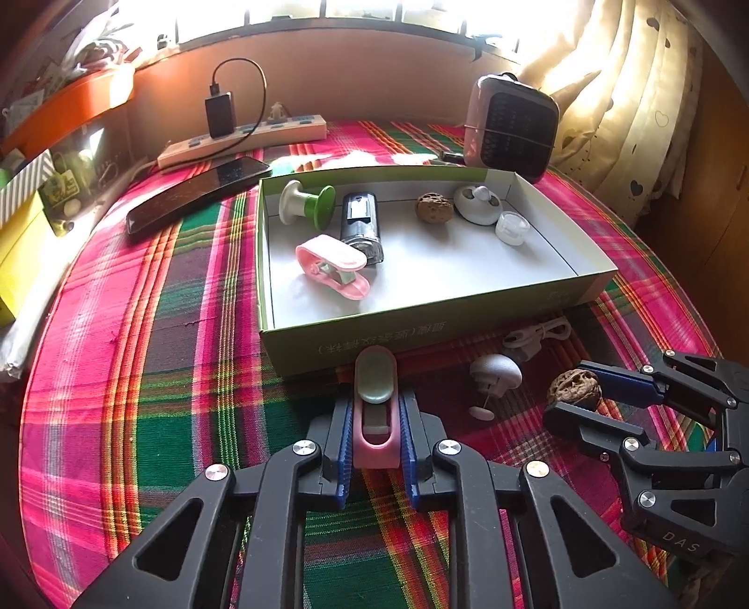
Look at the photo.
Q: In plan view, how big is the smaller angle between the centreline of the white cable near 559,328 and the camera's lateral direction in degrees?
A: about 13 degrees
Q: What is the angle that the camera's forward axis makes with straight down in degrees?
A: about 41 degrees
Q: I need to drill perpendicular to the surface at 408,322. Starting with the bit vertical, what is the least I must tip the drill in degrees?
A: about 88 degrees
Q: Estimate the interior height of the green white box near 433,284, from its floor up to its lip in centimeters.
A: about 3.6 cm
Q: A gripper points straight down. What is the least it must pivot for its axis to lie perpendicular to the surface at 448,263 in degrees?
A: about 1 degree
